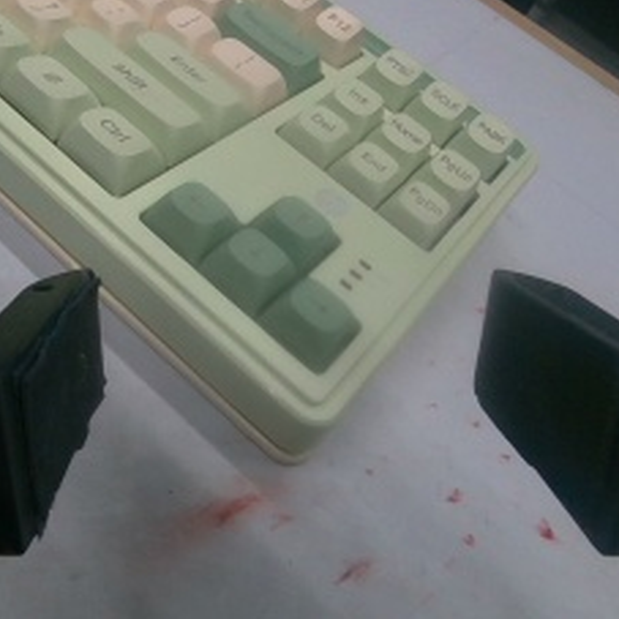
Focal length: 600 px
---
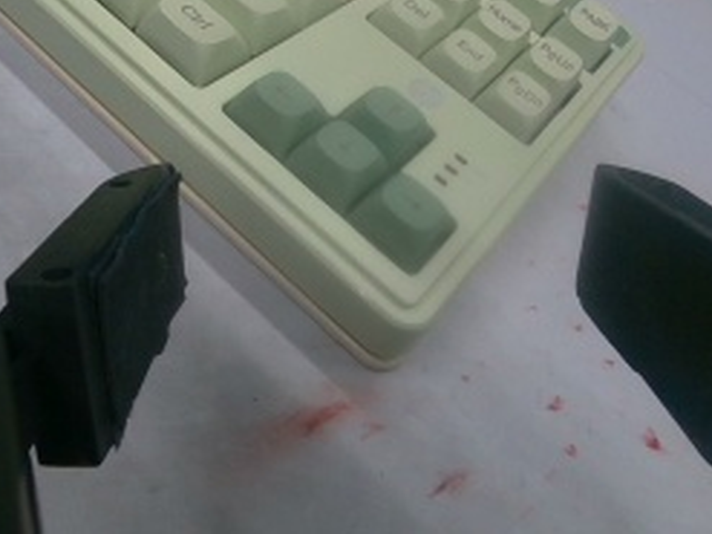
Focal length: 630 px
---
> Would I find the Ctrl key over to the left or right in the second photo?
left
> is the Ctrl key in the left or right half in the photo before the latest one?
left
